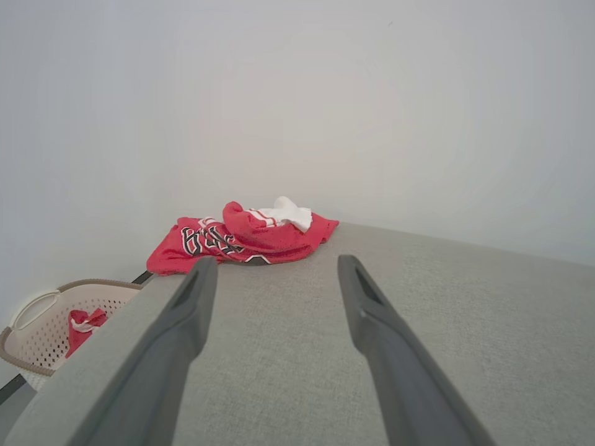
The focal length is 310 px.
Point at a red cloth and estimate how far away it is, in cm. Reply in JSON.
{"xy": [240, 240], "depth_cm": 39.0}
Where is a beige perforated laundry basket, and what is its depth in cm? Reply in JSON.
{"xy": [33, 341], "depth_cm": 58.8}
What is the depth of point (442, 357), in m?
0.274
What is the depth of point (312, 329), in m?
0.305
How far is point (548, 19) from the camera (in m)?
0.465
